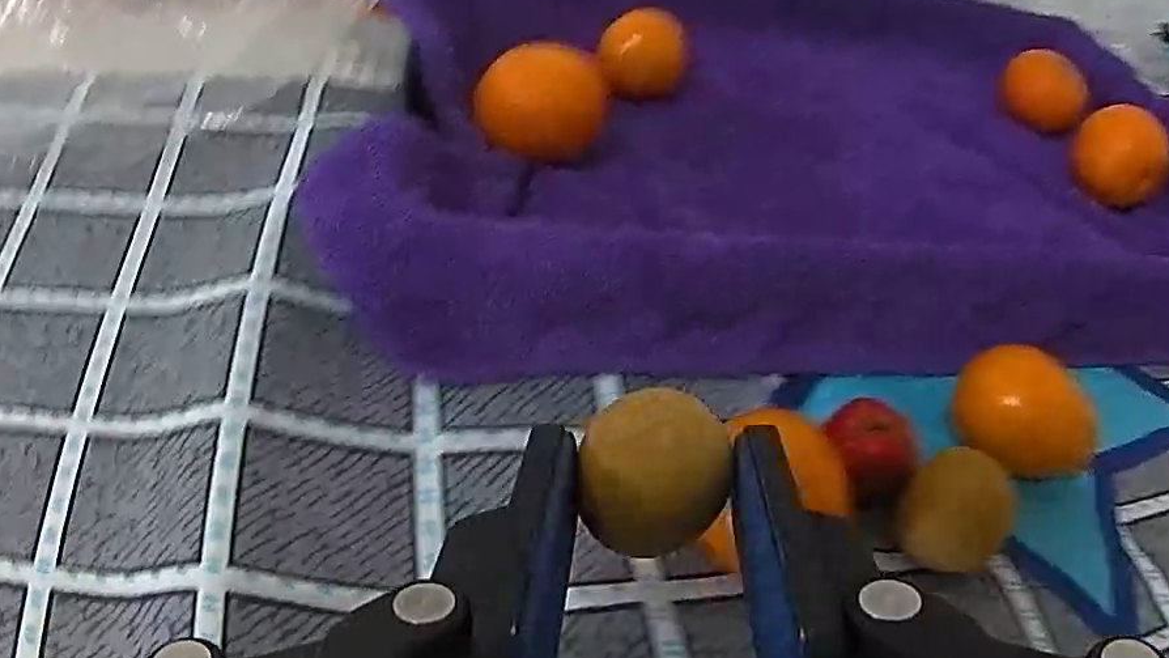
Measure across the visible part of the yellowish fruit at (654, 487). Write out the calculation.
Actual span ~ 2.4 cm
Edge pixels: (654, 389), (654, 556)
Span in the image = 556 - 389 = 167 px
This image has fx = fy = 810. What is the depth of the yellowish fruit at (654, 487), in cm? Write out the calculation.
Distance = focal length * actual span / span in the image = 810 * 2.4 / 167 = 11.6 cm
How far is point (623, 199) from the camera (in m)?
0.23
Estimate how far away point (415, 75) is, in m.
0.22
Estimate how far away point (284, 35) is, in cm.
26.0
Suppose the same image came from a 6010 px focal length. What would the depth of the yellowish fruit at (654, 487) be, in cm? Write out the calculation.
Distance = focal length * actual span / span in the image = 6010 * 2.4 / 167 = 86.4 cm
